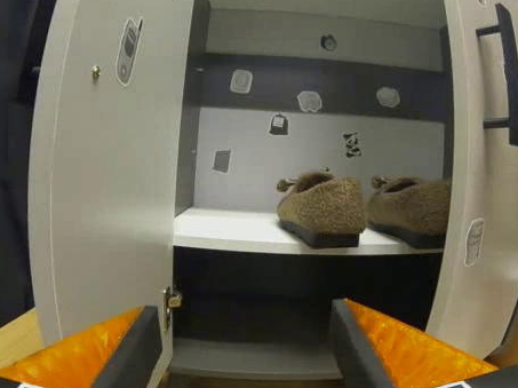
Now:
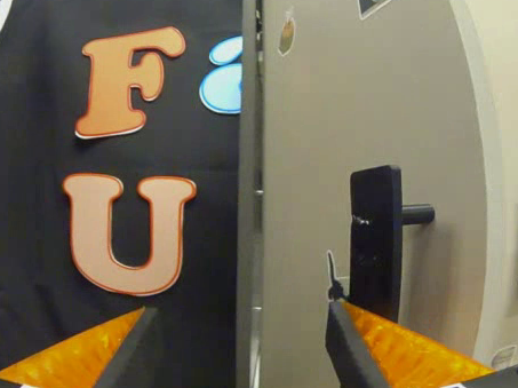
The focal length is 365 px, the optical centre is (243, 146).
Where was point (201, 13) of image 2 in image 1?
out of view
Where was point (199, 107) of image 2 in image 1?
hidden
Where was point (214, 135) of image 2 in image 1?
hidden
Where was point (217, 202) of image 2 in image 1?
hidden
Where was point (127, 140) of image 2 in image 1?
hidden
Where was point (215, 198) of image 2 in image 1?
hidden
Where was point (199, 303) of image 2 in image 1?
hidden
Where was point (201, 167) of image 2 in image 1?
hidden
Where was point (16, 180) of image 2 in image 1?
out of view
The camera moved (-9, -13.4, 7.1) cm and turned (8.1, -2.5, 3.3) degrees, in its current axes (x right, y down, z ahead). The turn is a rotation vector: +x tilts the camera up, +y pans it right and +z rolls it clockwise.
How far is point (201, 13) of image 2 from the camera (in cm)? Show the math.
Match in image 1: out of view, so can't triangulate
Estimated depth ≈ 90.8 cm
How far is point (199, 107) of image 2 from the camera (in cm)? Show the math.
Match in image 1: hidden, so can't triangulate
Estimated depth ≈ 83.5 cm
